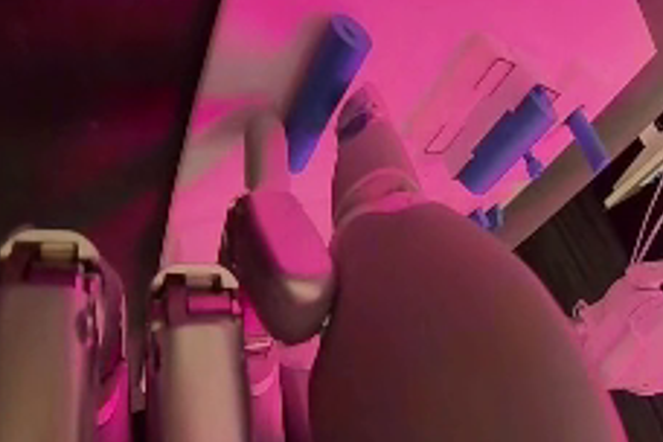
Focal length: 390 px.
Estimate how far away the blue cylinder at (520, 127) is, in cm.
19.7
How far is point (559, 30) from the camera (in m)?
0.184
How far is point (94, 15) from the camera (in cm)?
8.0
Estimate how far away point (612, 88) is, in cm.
30.0
